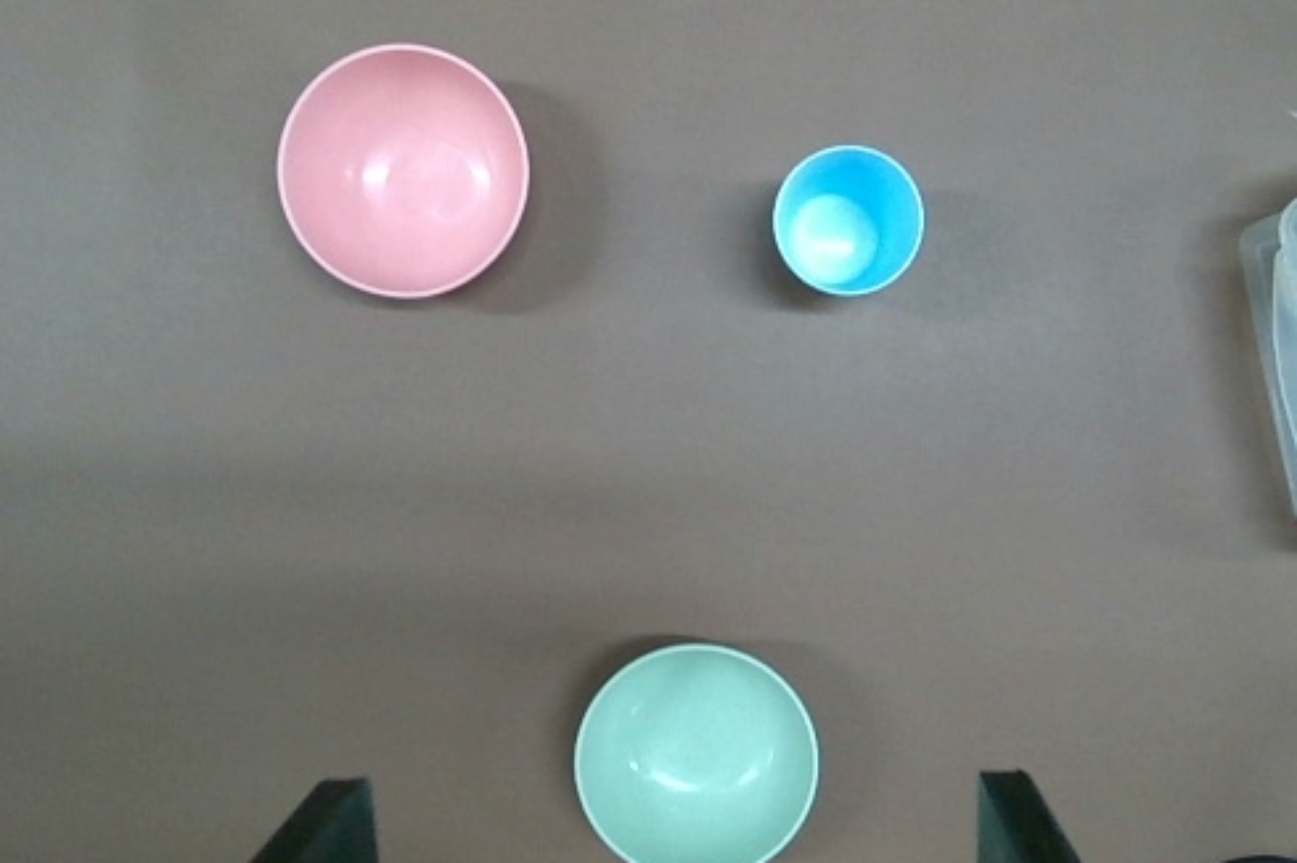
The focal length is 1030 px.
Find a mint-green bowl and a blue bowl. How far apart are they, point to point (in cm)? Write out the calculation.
Mint-green bowl: at (697, 742), depth ≈ 61.1 cm
Blue bowl: at (850, 210), depth ≈ 58.9 cm
Difference across the image ≈ 32.5 cm
Depth difference = 61.1 − 58.9 = 2.2 cm
Total distance = √(difference across the image² + depth difference²) = √(32.5² + 2.2²) = 32.6 cm
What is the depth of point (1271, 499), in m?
0.614
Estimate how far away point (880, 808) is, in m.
0.622
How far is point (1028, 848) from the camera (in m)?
0.125
